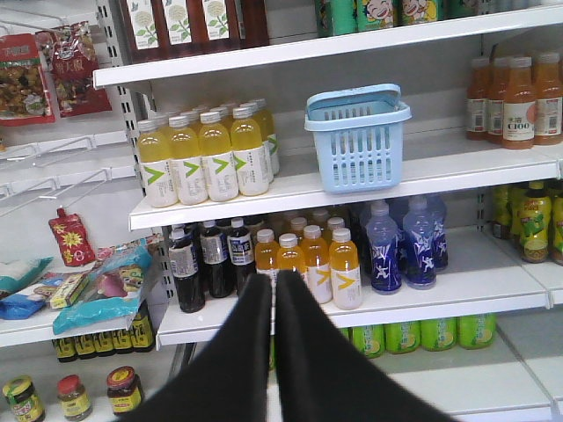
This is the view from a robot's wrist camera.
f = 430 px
Before the grasp: does the basket fit within a 29 centimeters grip aperture?
1) Yes
2) No
Answer: 1
What's the camera's distance to the basket?
1) 40.9 centimeters
2) 81.3 centimeters
Answer: 2
